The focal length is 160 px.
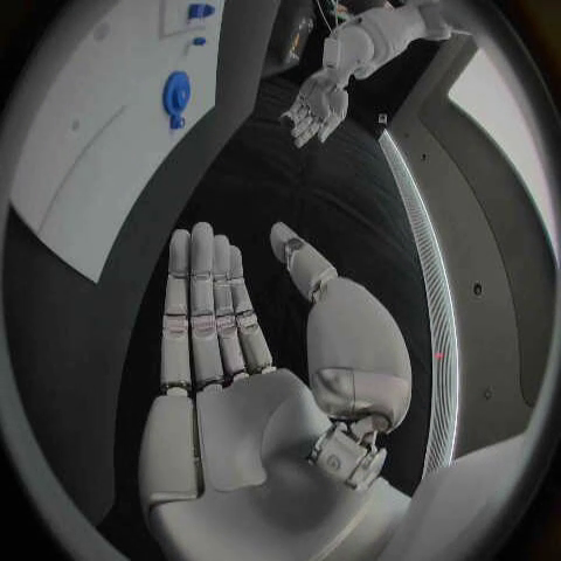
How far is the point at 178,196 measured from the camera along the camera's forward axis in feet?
1.024

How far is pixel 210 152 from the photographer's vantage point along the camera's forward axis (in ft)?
1.299

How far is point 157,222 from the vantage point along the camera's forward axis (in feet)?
0.847

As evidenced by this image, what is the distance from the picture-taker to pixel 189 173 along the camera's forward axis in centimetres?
32.5

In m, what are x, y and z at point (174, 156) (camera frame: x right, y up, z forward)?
(-0.201, 0.196, 0.235)

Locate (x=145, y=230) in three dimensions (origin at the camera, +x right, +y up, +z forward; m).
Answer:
(-0.244, 0.073, 0.227)

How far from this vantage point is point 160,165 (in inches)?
8.07

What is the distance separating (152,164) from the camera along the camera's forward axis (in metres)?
0.183

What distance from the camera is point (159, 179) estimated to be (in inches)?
8.55

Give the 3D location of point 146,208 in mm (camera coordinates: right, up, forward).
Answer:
(-230, 101, 210)

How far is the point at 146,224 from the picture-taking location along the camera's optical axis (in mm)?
225

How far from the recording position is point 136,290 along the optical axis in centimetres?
23.6
